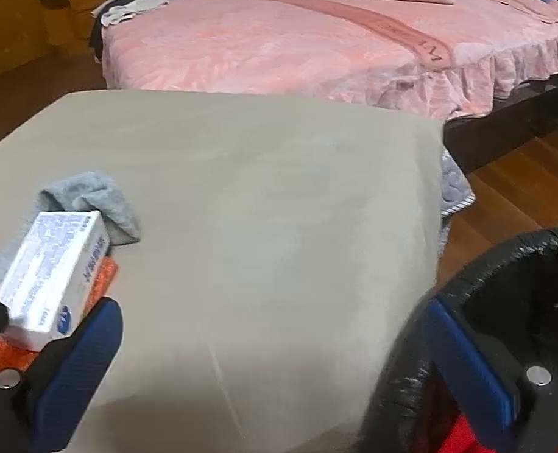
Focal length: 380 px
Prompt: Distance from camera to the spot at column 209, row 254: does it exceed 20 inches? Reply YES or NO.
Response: NO

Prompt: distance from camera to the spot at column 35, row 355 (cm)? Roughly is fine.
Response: 19 centimeters

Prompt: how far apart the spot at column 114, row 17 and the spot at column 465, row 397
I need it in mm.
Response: 1604 millimeters

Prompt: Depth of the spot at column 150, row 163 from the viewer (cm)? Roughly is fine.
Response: 36 centimeters

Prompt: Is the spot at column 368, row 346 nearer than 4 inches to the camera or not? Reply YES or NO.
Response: NO

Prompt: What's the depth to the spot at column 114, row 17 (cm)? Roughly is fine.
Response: 123 centimeters

